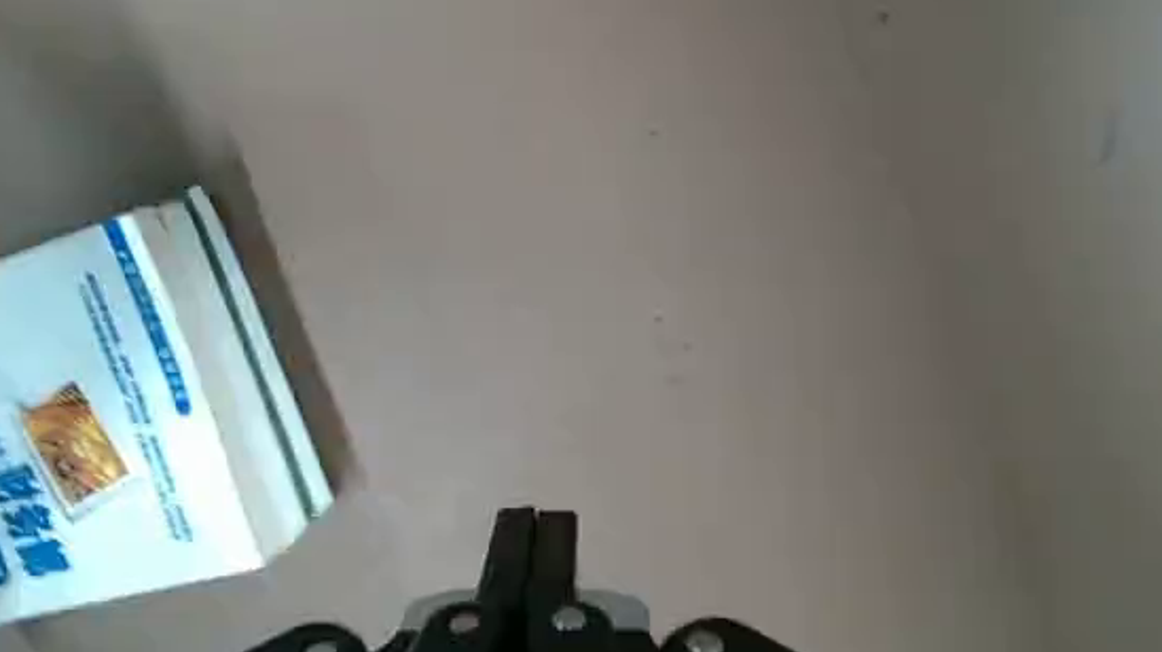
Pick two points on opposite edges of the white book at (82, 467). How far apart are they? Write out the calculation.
Physical size: about 16.2 cm
Opposite edges: (6, 259), (129, 593)
Size in pixels = sqrt((129 - 6)^2 + (593 - 259)^2) = 356 px
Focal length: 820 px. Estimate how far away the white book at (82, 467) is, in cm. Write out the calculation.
Depth = focal length * physical size / size in pixels = 820 * 16.2 / 356 = 37.3 cm
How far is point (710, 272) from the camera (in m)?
0.355
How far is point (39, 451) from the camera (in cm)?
37.3
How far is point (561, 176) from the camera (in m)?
0.359
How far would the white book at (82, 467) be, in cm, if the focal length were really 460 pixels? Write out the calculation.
Depth = focal length * physical size / size in pixels = 460 * 16.2 / 356 = 20.9 cm
